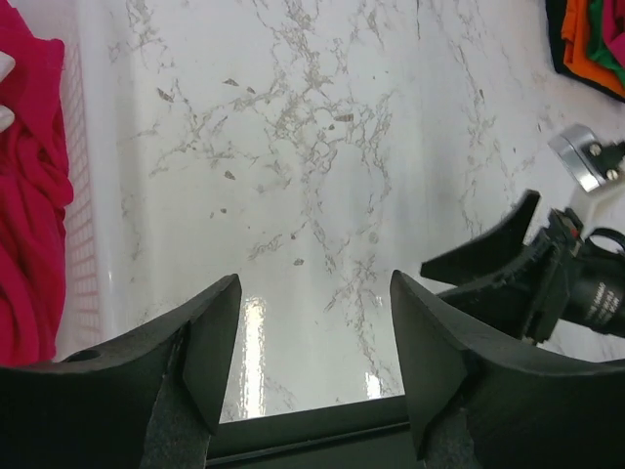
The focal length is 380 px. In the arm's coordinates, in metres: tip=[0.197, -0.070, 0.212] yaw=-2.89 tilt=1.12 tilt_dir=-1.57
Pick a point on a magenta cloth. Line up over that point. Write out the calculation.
Magenta cloth: at (35, 188)
Going straight down, the gripper lands at: (210, 296)
Offset right in the image: about -0.122 m
Offset up in the image: about 0.064 m
Image right, in the arm's axes = (cos(yaw), sin(yaw)) = (cos(-2.89), sin(-2.89)) = (-0.969, -0.249)
Image up, in the arm's axes = (-sin(yaw), cos(yaw)) = (0.249, -0.969)
Move = offset right * image right + offset up * image up = -0.122 * (-0.969, -0.249) + 0.064 * (0.249, -0.969) = (0.134, -0.032) m
Goal = tip + move = (0.197, -0.070) + (0.134, -0.032) = (0.331, -0.102) m
Distance to move = sqrt(0.134^2 + (-0.032)^2) = 0.138 m
Lined up before moving (within 0.02 m)? 0.138 >= 0.02, so no
